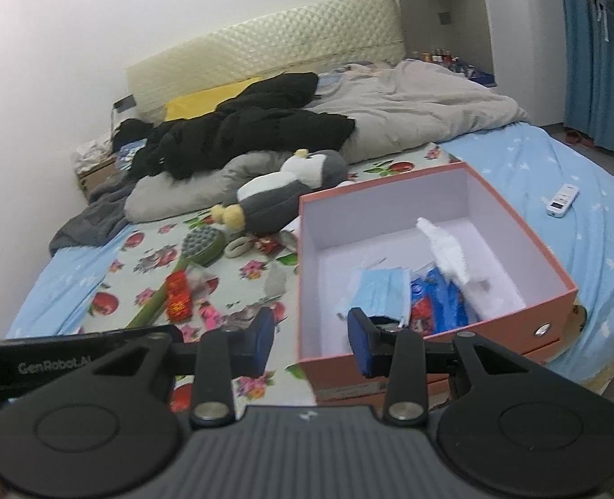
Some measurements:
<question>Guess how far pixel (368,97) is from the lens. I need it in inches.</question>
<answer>41.8 inches</answer>
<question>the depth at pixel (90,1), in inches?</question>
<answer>55.7 inches</answer>
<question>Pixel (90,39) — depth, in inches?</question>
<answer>62.3 inches</answer>
